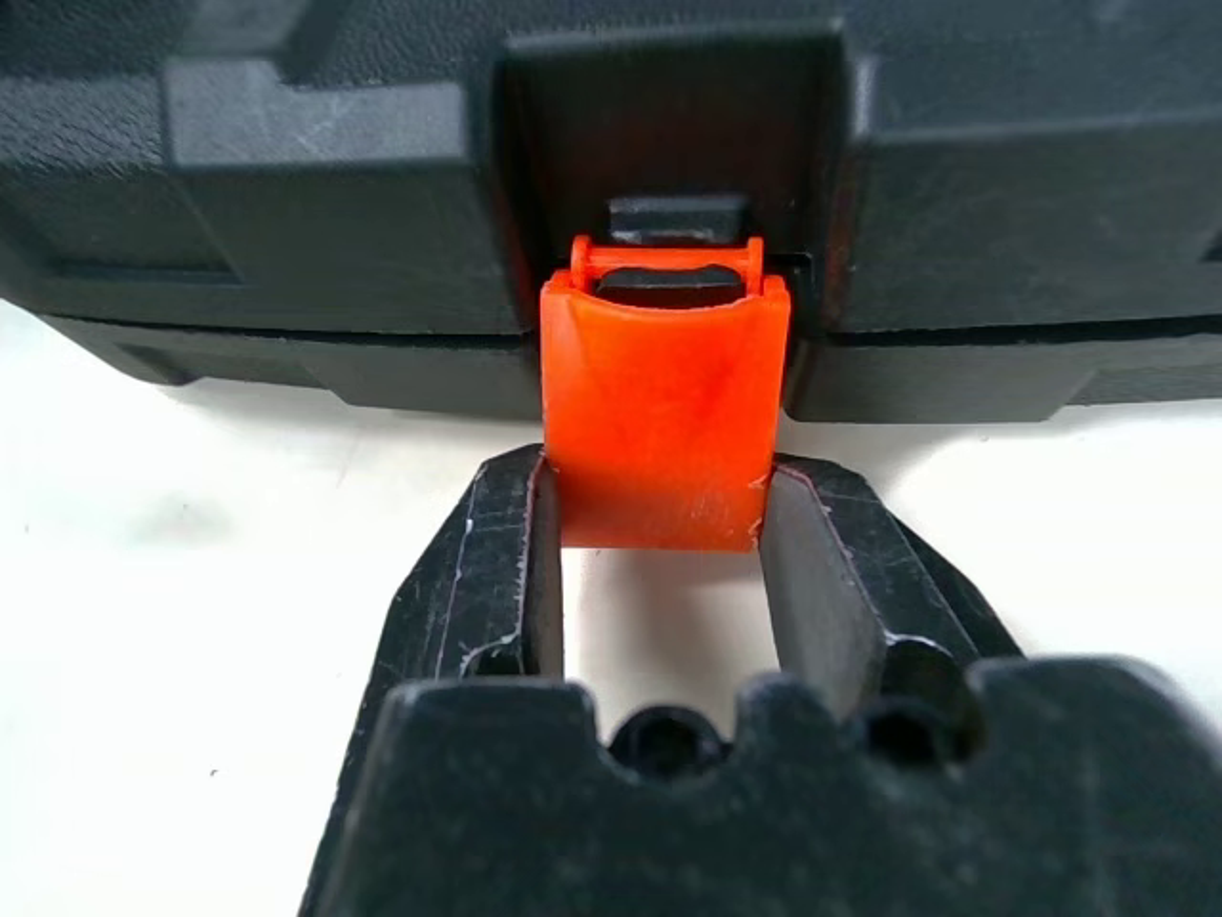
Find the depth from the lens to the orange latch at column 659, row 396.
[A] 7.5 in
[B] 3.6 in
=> [B]
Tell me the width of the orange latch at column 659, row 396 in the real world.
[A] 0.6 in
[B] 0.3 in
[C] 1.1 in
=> [C]
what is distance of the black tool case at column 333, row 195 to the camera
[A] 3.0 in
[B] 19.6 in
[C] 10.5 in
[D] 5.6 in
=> [A]
